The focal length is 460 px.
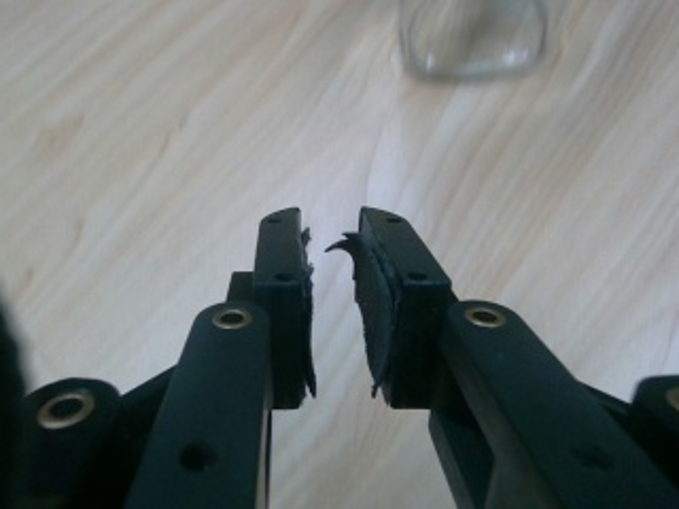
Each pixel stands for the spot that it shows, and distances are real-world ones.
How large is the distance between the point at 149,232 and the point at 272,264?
150 millimetres

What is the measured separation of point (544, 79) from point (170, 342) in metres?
0.209

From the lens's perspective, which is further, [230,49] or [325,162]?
[230,49]

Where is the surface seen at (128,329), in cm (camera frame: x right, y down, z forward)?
(-9.2, 3.3, 19.3)

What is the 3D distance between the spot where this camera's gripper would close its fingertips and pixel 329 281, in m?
0.081

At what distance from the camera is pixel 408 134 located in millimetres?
222

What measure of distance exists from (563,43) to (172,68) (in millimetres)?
212

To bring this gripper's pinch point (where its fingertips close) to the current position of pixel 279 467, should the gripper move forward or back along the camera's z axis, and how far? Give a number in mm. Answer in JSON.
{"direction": "forward", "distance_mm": 49}

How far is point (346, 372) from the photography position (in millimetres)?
174

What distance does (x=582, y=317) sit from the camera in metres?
0.174

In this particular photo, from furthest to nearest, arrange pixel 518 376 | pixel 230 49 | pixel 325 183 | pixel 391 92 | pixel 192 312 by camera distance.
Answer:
1. pixel 230 49
2. pixel 391 92
3. pixel 325 183
4. pixel 192 312
5. pixel 518 376

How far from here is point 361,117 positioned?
231mm

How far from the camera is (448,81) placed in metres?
0.234

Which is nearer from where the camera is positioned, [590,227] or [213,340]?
[213,340]

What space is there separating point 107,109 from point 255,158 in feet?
0.354

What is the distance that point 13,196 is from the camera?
9.42 inches

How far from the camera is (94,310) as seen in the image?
0.657ft

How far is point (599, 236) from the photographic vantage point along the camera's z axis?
7.36 inches

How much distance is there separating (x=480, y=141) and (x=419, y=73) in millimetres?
54

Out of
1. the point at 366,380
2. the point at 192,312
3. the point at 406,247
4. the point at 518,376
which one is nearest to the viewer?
the point at 518,376

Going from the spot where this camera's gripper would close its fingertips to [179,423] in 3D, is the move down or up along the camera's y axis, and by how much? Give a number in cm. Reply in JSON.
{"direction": "down", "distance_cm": 1.8}

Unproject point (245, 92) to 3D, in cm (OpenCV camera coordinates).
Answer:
(-5.2, -9.0, 25.0)

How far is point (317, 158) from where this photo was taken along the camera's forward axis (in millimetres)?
222

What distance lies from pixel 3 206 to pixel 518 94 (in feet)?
0.900

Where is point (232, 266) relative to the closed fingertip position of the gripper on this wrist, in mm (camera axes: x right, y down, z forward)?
(-47, 3, 89)

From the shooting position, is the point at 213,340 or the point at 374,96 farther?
the point at 374,96

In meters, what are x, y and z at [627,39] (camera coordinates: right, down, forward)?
(0.136, -0.102, 0.230)
